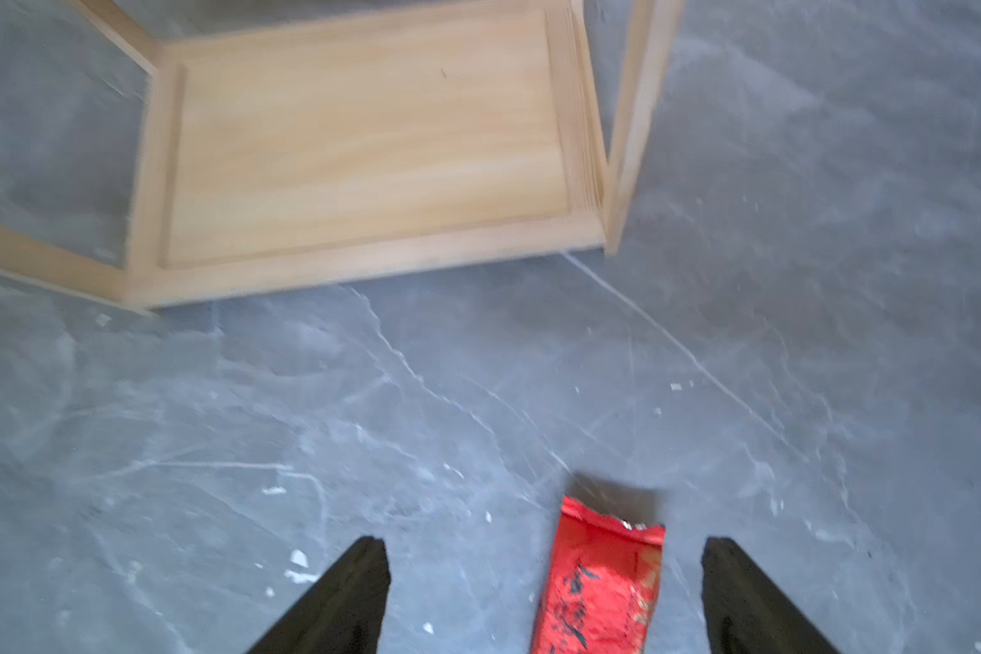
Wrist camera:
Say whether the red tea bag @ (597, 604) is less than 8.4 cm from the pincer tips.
nope

